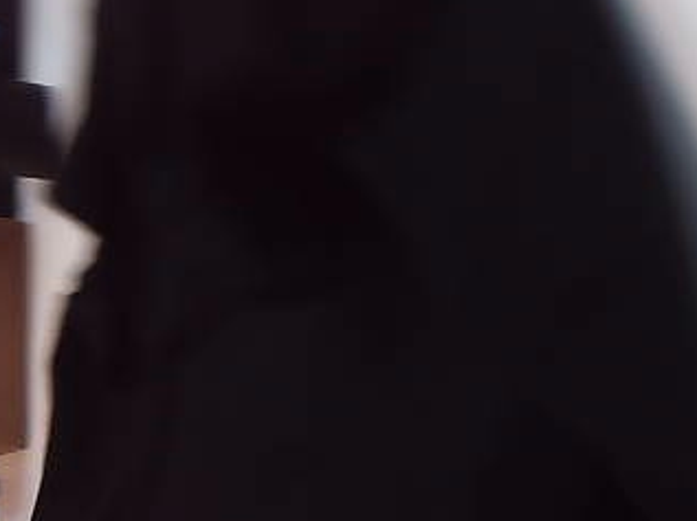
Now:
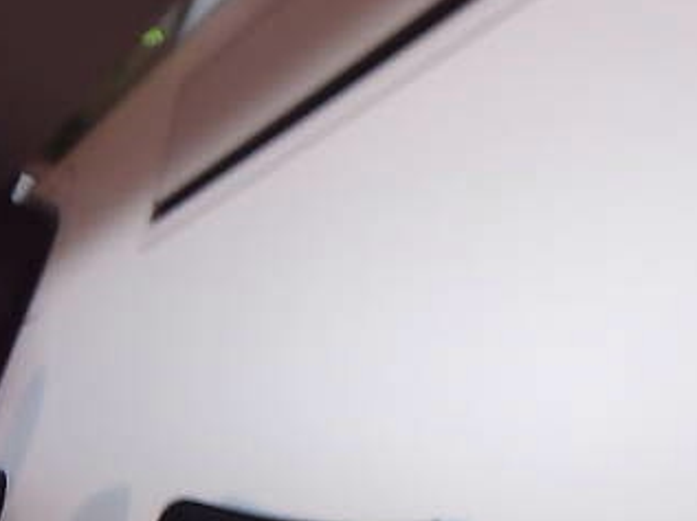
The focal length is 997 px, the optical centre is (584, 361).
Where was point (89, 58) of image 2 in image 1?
out of view
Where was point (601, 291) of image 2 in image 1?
out of view
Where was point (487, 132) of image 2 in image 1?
out of view
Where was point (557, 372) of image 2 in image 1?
out of view
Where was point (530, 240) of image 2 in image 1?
out of view
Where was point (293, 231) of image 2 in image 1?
out of view
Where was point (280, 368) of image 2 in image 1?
out of view
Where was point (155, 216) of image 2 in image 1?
out of view
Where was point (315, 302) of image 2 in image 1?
out of view
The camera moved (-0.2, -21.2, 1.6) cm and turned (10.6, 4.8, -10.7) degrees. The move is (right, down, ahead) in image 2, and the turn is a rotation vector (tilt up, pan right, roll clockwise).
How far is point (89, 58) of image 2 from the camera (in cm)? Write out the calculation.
Match in image 1: out of view, so can't triangulate
Depth ≈ 67.6 cm
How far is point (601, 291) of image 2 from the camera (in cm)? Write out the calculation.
Match in image 1: out of view, so can't triangulate
Depth ≈ 27.5 cm
